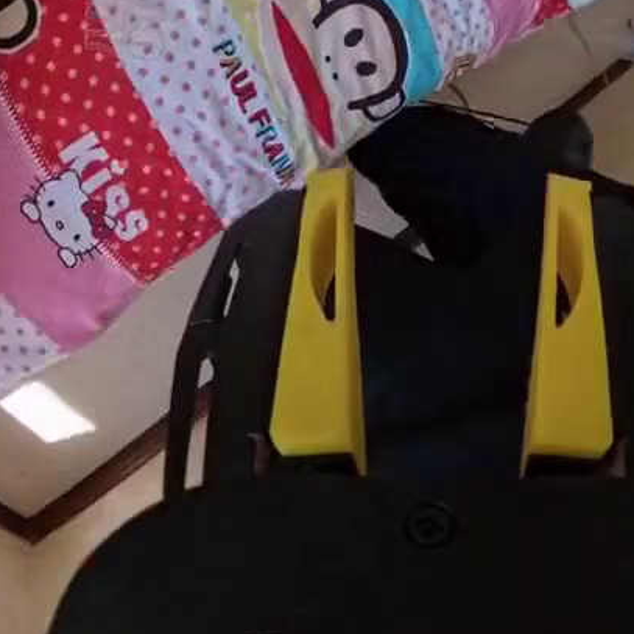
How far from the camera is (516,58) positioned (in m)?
1.12

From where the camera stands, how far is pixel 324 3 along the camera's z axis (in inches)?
13.34

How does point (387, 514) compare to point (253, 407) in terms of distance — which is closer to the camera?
point (387, 514)

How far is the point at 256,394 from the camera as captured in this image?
0.261 ft

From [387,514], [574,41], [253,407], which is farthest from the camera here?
[574,41]

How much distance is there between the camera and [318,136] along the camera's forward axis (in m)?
0.41

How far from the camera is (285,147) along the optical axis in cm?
40.0

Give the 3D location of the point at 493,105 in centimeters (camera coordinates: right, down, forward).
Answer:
(53.7, -65.4, 118.3)

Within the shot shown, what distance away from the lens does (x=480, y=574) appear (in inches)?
1.94

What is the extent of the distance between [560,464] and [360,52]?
0.41 meters

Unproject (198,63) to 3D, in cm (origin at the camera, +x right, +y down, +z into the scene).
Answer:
(-11.0, -19.8, 32.6)

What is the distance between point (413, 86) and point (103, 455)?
1.37 meters

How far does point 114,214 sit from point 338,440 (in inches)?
14.08

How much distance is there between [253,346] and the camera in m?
0.09

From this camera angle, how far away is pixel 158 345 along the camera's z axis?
120.9 cm

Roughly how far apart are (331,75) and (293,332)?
14.55 inches

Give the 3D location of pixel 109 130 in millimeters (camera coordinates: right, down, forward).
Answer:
(-177, -135, 327)

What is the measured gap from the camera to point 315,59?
36.4cm

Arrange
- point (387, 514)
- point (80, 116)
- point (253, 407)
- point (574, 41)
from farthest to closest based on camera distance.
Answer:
point (574, 41)
point (80, 116)
point (253, 407)
point (387, 514)

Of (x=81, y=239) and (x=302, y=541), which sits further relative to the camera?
(x=81, y=239)

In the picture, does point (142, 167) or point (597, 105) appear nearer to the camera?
point (142, 167)

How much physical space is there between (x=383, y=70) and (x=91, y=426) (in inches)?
49.88

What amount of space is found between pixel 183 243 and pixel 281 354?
14.31 inches
